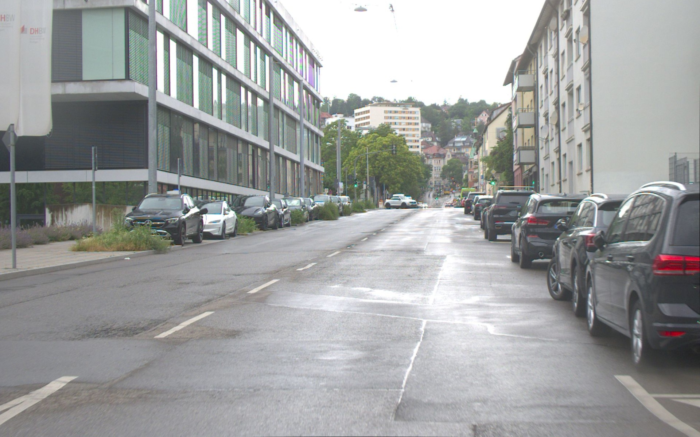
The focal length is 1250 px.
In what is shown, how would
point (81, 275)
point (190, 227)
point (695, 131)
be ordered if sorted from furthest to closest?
point (695, 131) → point (190, 227) → point (81, 275)

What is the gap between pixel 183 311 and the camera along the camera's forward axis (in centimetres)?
1687

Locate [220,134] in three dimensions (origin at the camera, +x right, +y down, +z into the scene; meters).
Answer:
(-7.12, -4.44, 70.08)

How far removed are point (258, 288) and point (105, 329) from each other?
5.50 meters

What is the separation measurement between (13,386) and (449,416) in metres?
3.77

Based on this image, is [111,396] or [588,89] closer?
[111,396]

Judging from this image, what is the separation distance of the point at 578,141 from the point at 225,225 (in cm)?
2550

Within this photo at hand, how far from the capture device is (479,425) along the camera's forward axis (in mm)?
8400

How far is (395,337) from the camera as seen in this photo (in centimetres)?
1373

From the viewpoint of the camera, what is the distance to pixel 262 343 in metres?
13.1

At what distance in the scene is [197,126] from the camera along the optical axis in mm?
64179

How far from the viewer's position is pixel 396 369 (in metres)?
11.1

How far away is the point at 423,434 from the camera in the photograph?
26.8 ft

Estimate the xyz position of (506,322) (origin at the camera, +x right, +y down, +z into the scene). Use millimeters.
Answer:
(1961, 1335, 15430)

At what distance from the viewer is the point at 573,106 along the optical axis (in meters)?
68.6

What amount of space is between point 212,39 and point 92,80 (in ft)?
52.0

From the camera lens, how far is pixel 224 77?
71.5 meters

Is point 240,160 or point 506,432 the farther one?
point 240,160

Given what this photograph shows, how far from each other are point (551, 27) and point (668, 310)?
234 ft

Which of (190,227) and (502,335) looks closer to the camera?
(502,335)

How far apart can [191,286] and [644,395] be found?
12.6m

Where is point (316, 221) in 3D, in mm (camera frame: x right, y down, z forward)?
(-1728, 403, 68890)

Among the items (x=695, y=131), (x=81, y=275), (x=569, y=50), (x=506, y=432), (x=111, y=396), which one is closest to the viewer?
(x=506, y=432)
